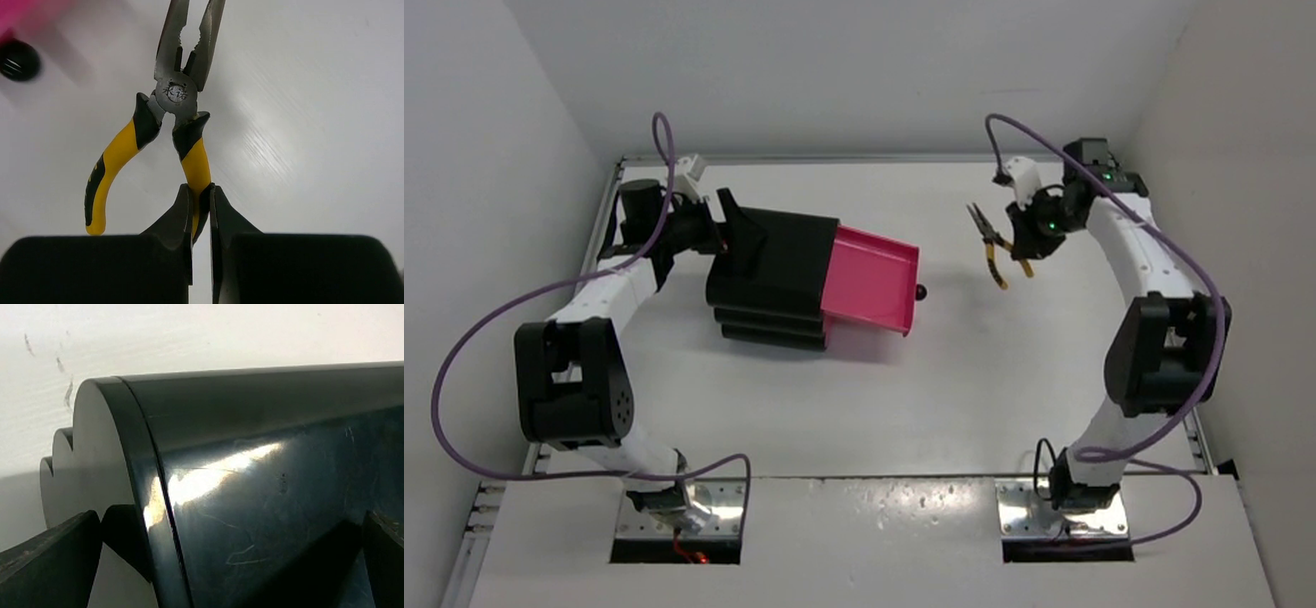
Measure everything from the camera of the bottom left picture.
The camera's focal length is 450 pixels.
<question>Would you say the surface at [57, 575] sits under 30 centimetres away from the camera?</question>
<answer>Yes.</answer>
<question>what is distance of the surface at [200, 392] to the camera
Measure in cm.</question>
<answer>14.0 centimetres.</answer>
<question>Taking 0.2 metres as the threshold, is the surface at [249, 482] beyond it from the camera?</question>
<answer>No.</answer>
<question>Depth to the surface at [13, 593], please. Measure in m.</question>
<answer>0.097 metres.</answer>
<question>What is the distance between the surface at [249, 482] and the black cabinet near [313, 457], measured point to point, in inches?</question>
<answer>1.0 inches.</answer>
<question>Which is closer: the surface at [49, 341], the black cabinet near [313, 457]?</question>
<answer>The black cabinet near [313, 457].</answer>
